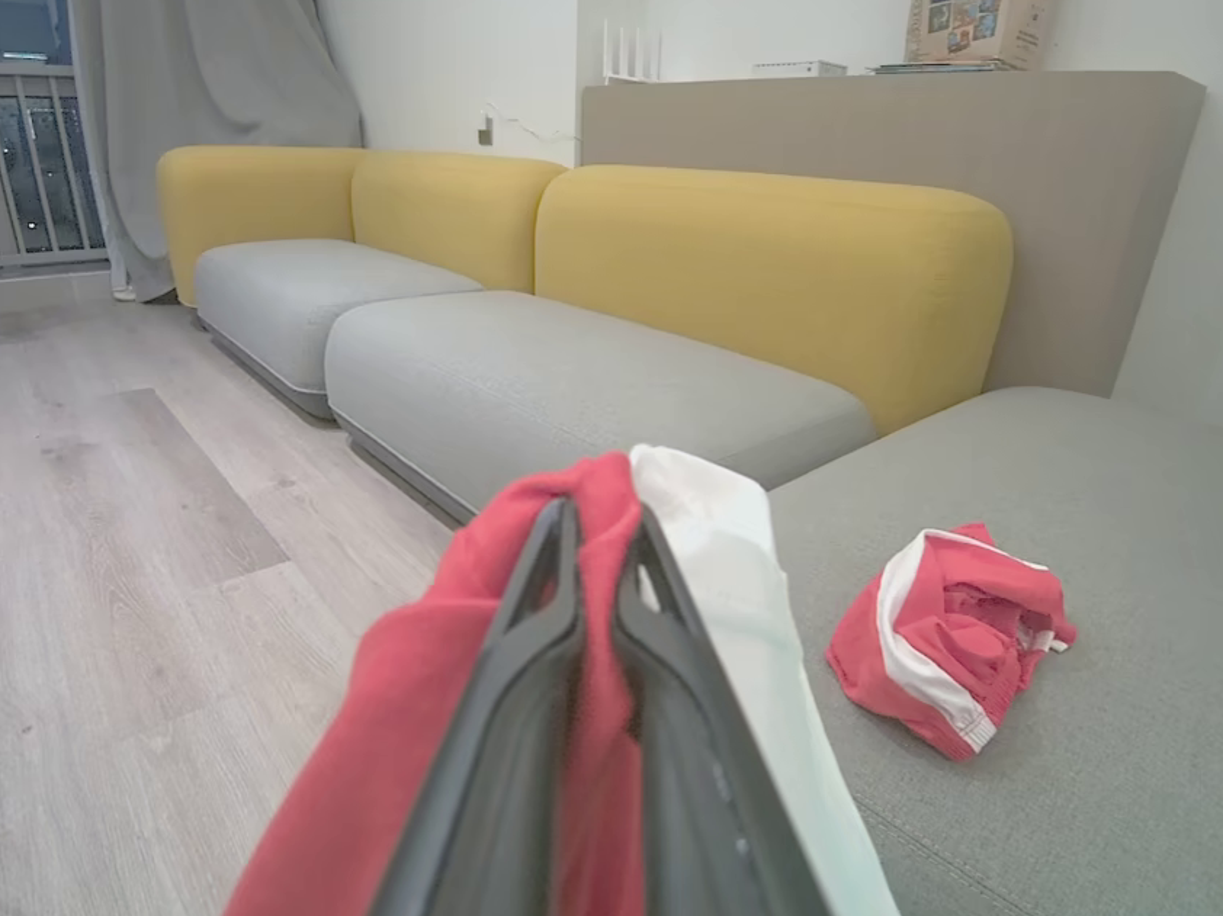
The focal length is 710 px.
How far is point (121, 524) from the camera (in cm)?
137.6
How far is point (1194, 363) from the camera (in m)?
1.269
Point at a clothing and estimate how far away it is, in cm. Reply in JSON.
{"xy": [952, 626], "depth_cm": 48.9}
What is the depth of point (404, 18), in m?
2.816
